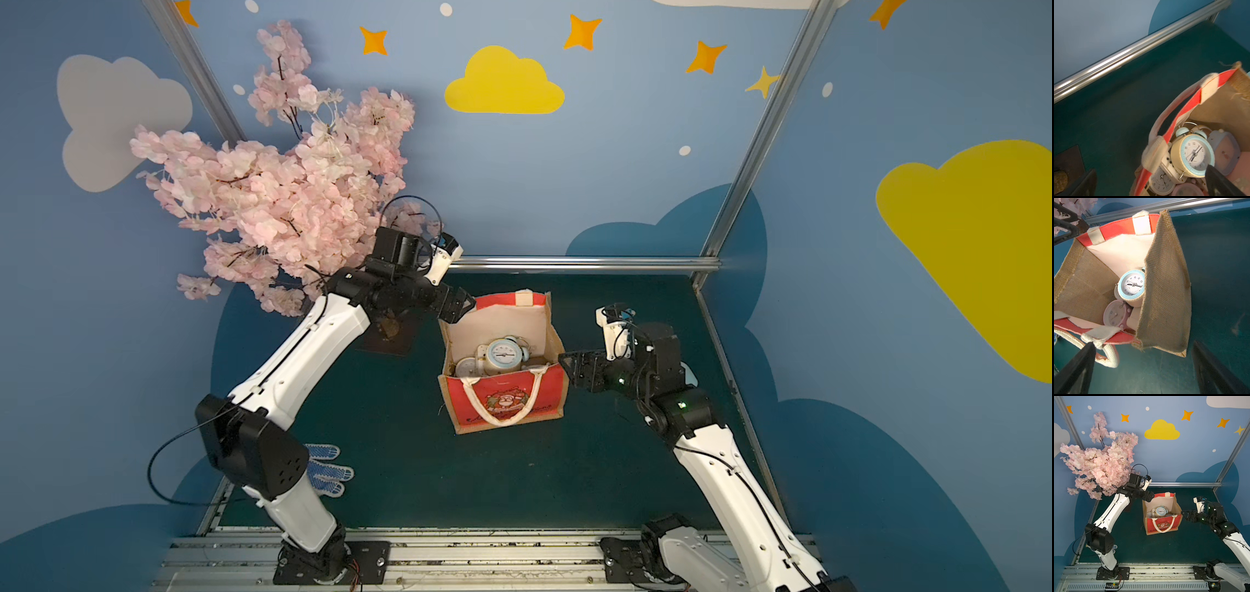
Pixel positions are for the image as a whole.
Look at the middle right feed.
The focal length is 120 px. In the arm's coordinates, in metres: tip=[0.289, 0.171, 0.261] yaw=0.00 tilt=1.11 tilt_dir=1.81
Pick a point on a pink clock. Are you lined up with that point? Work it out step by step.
Pink clock: at (1115, 316)
Going straight down, the gripper lands at: (1187, 366)
Offset right in the image ≈ -0.164 m
Offset up in the image ≈ 0.113 m
Image right, in the arm's axes = (cos(yaw), sin(yaw)) = (cos(0.00), sin(0.00)) = (1.000, 0.000)
Image up, in the arm's axes = (-sin(yaw), cos(yaw)) = (0.000, 1.000)
Move = offset right · image right + offset up · image up = -0.164 · (1.000, 0.000) + 0.113 · (0.000, 1.000) = (-0.164, 0.113) m
Target = tip + move = (0.289, 0.171) + (-0.164, 0.113) = (0.125, 0.284) m
Length of the move = √((-0.164)² + 0.113²) = 0.199 m
Lined up (within 0.02 m)? 0.199 ≥ 0.02, so no
